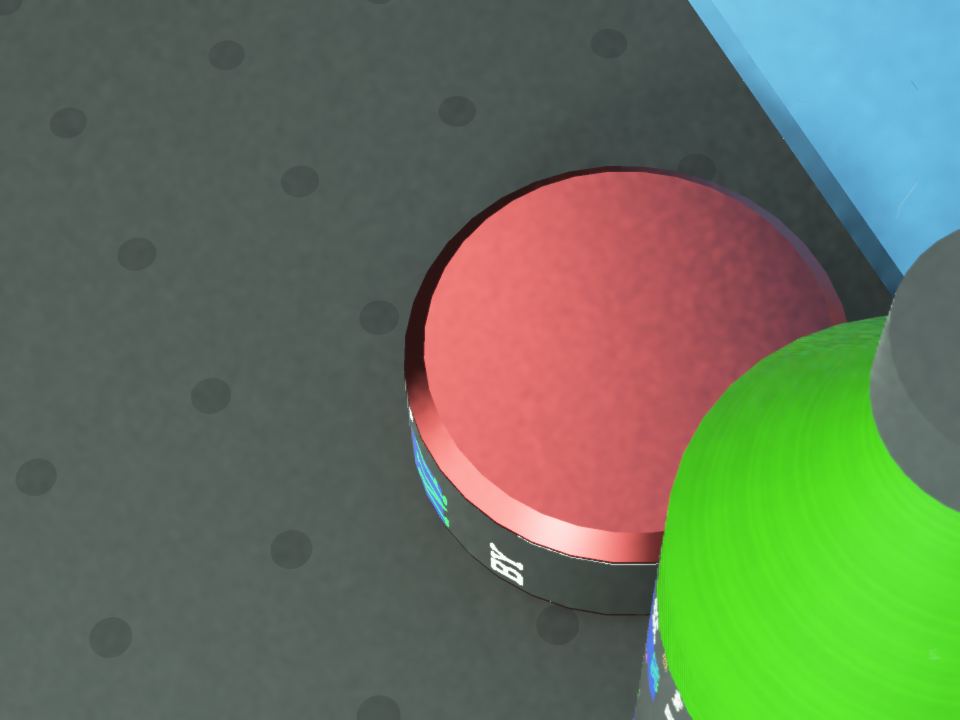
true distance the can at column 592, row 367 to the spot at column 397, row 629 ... 6.4 cm.
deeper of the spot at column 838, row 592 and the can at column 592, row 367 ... The can at column 592, row 367.
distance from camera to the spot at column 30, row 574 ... 38.9 cm.
